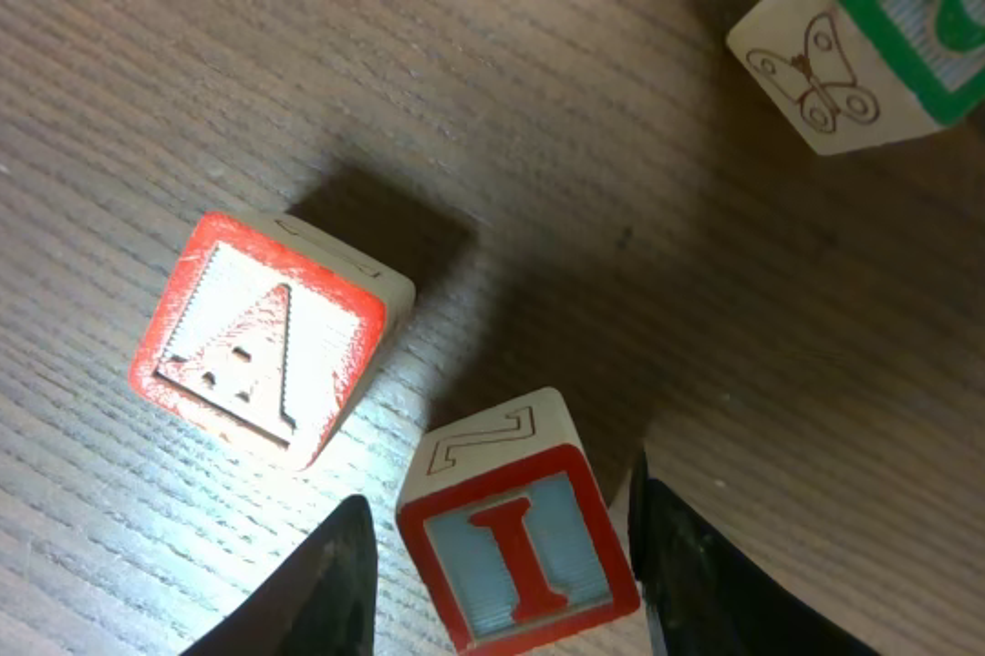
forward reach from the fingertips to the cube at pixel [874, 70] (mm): 16
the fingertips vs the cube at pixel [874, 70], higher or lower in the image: lower
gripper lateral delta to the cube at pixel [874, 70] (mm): right by 52
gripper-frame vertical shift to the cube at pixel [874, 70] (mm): up by 70
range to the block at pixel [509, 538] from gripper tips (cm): 0.9
